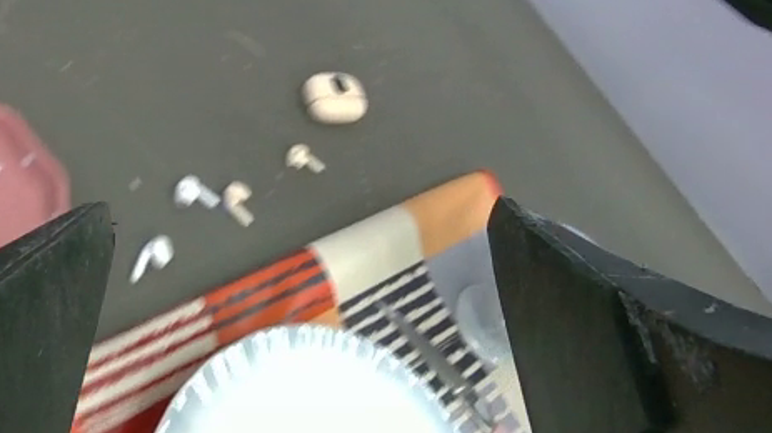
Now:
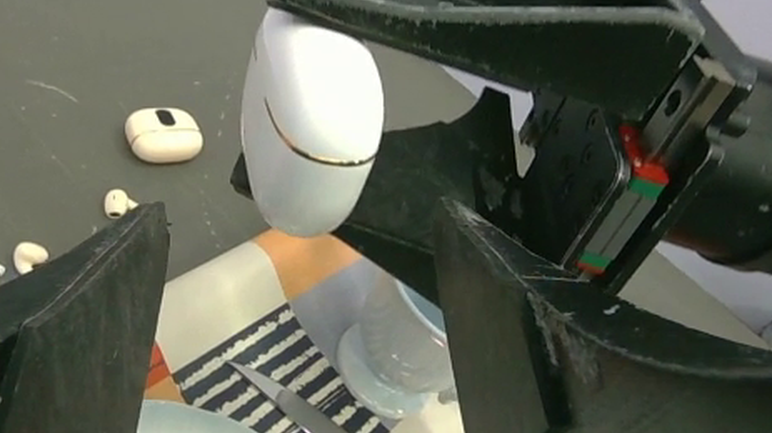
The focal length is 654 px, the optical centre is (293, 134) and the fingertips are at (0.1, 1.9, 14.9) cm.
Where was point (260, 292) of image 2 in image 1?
[404, 248]
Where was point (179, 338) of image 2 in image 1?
[344, 278]
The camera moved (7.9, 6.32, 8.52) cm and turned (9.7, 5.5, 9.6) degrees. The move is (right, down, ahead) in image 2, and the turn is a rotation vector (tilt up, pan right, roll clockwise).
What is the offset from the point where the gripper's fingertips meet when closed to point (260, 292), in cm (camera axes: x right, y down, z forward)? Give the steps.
Match in image 1: (404, 248)
Lens distortion: small
With the camera's turn undone = (404, 248) rotated by (-9.7, -5.5, -9.6) degrees = (371, 348)
Parallax in x = 371 - 260 = 111 px
Pixels from centre = 371 - 293 = 78 px
Depth = (focal length * move right - pixels from centre * move ahead) / parallax = (654 * 7.9 - 78 * 8.52) / 111 = (5166.6 - 664.56) / 111 = 4502.04 / 111 = 40.6 cm
Right of the camera = (x - centre x) * depth / focal length = (260 - 293) * 40.6 / 654 = -2.0 cm
Down from the camera = (y - centre y) * depth / focal length = (292 - 134) * 40.6 / 654 = 9.8 cm
From the fingertips = (right, down, depth) - fingertips = (-2.0, 9.8, 40.6) - (0.1, 1.9, 14.9) = (-2.1, 7.9, 25.7) cm
Would closing now pinch that exact spot? no
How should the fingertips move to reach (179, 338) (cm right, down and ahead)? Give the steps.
Match in image 1: (344, 278)
Lens distortion: small
With the camera's turn undone = (344, 278) rotated by (-9.7, -5.5, -9.6) degrees = (316, 392)
Parallax in x = 316 - 179 = 137 px
Pixels from centre = 316 - 293 = 23 px
Depth = (focal length * move right - pixels from centre * move ahead) / parallax = (654 * 7.9 - 23 * 8.52) / 137 = (5166.6 - 195.96) / 137 = 4970.64 / 137 = 36.3 cm
Right of the camera = (x - centre x) * depth / focal length = (179 - 293) * 36.3 / 654 = -6.3 cm
Down from the camera = (y - centre y) * depth / focal length = (338 - 134) * 36.3 / 654 = 11.3 cm
From the fingertips = (right, down, depth) - fingertips = (-6.3, 11.3, 36.3) - (0.1, 1.9, 14.9) = (-6.4, 9.4, 21.4) cm
Would closing now pinch that exact spot? no
